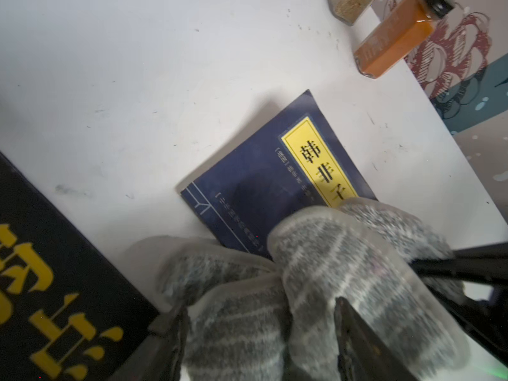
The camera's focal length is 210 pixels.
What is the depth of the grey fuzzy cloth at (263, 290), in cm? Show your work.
Actual size ≈ 13.7 cm
Edge pixels: (159, 293), (426, 287)
Size in the image = √((426 - 159)² + (293 - 287)²) = 267 px
Distance = focal length × actual size / size in the image = 210 × 13.7 / 267 = 10.8 cm
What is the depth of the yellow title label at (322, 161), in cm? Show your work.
Actual size ≈ 3.0 cm
Edge pixels: (305, 174), (333, 155)
Size in the image = √((333 - 305)² + (174 - 155)²) = 34 px
Distance = focal length × actual size / size in the image = 210 × 3.0 / 34 = 18.5 cm
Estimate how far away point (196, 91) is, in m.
0.174
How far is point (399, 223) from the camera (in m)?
0.138
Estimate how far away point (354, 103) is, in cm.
28.6
